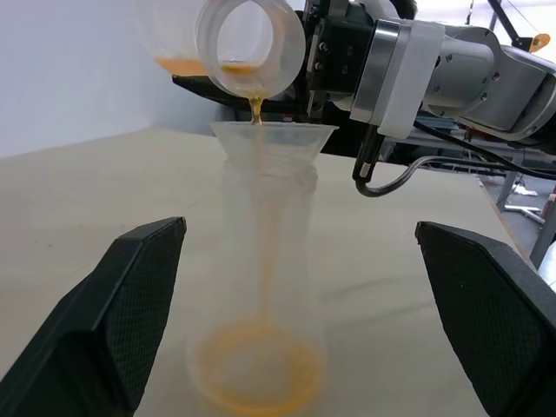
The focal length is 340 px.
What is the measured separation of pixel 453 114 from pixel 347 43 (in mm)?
111

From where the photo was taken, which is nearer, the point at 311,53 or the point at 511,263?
the point at 511,263

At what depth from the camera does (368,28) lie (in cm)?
16.8

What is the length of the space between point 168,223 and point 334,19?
0.137 meters

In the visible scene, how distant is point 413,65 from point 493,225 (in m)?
0.413

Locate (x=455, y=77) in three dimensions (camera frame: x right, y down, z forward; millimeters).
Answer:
(110, -83, 211)

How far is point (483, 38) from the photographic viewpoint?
0.216 m

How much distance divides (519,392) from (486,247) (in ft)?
0.092

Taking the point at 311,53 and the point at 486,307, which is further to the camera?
the point at 311,53

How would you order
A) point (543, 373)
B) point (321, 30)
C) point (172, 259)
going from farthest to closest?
point (321, 30) → point (172, 259) → point (543, 373)

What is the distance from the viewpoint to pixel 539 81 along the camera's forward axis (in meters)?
0.221

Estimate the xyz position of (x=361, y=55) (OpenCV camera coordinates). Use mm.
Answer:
(42, -79, 172)

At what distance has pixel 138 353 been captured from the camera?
0.068 metres

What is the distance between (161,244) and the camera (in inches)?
3.21

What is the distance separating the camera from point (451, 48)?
20.1cm

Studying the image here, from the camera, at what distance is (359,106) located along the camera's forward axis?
0.585 feet

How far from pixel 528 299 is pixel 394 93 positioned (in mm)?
134

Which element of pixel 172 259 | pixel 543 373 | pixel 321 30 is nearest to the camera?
pixel 543 373

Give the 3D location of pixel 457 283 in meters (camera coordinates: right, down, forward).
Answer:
(0.042, 0.017, 0.080)

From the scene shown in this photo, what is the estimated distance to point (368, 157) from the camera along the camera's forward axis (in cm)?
20.2

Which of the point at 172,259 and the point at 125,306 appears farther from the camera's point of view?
the point at 172,259

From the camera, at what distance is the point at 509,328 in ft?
0.205
